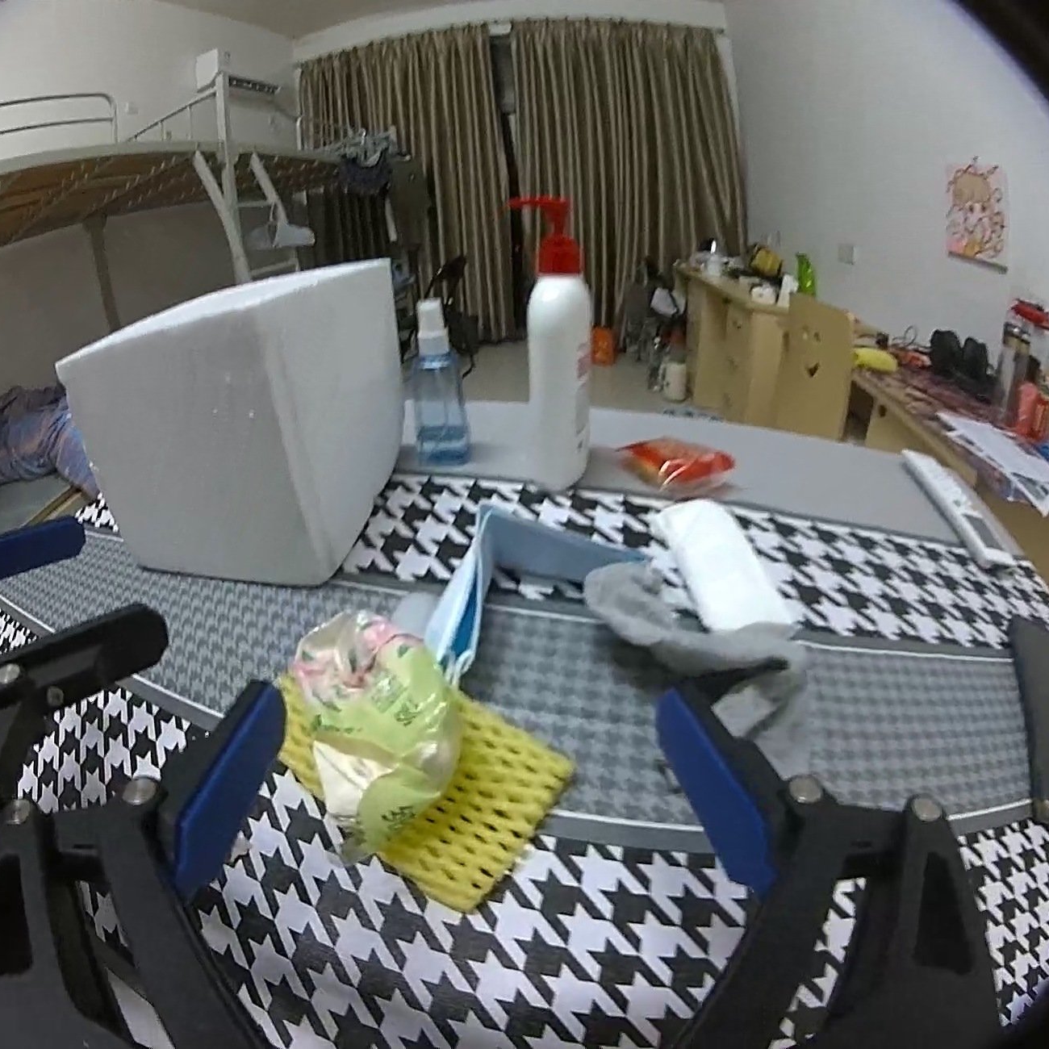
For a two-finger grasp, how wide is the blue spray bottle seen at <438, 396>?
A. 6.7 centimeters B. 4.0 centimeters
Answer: B
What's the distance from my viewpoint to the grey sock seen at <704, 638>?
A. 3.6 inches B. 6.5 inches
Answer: B
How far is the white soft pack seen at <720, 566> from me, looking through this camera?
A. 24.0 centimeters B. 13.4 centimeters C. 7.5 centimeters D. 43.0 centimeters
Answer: A
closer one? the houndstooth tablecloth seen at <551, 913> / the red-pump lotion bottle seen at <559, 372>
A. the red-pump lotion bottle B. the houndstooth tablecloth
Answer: B
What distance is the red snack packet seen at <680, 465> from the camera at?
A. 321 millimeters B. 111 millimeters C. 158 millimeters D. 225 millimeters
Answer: A
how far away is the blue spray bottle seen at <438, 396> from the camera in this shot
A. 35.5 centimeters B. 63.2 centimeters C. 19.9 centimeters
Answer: A
